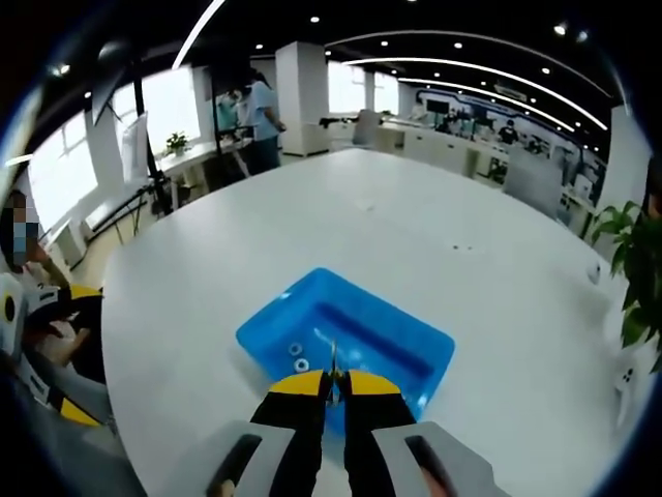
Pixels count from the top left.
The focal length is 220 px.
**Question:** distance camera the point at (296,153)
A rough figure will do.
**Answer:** 358 cm.

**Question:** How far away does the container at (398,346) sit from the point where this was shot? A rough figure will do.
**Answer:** 21 cm.

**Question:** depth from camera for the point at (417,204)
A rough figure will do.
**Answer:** 49 cm.

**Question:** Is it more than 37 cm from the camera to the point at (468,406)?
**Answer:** No.

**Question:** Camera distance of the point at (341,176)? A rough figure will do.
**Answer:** 65 cm.

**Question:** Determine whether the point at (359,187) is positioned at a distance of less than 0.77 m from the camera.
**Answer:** Yes.

